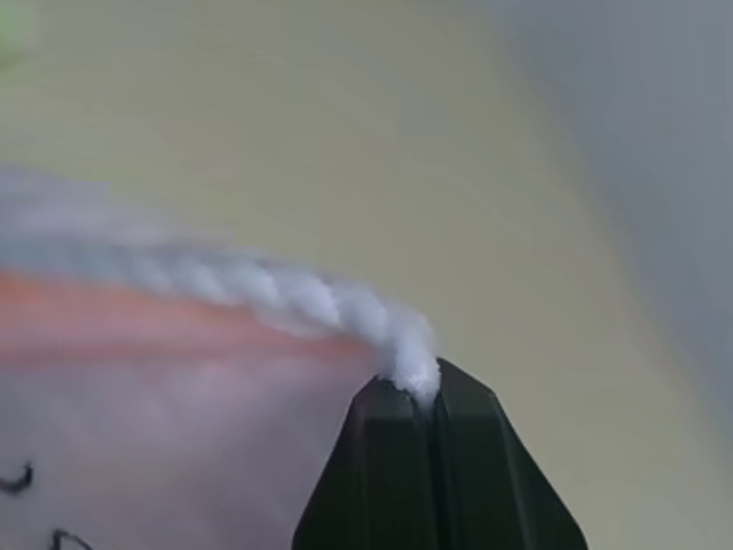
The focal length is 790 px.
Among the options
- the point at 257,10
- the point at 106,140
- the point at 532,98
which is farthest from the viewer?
the point at 532,98

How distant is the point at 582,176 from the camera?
37.32 inches

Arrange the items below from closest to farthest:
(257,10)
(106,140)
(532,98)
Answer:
1. (106,140)
2. (257,10)
3. (532,98)

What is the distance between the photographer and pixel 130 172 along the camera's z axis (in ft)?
1.602

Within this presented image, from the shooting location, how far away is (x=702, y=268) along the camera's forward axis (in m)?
0.825

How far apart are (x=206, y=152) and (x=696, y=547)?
521 millimetres

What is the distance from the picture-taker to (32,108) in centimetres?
46.7

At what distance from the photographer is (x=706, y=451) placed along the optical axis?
2.533 feet

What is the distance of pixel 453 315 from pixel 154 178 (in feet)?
0.832

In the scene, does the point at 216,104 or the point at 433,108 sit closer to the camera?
the point at 216,104

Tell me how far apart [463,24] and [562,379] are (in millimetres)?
497

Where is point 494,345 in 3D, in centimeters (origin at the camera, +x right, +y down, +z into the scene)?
(10.4, 5.8, 63.5)

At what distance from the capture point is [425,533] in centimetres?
8.9

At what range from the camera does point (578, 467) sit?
0.611 meters

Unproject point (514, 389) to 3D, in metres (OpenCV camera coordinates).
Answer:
(0.117, 0.091, 0.615)

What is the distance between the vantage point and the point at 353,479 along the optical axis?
97 millimetres

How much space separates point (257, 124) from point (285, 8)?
6.83 inches

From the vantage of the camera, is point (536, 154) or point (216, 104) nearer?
point (216, 104)

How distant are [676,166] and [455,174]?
273mm

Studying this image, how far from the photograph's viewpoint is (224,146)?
22.00 inches

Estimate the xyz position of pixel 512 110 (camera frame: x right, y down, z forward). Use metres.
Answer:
(0.169, -0.188, 0.925)

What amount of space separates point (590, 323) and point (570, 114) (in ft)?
1.023

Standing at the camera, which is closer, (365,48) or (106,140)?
(106,140)
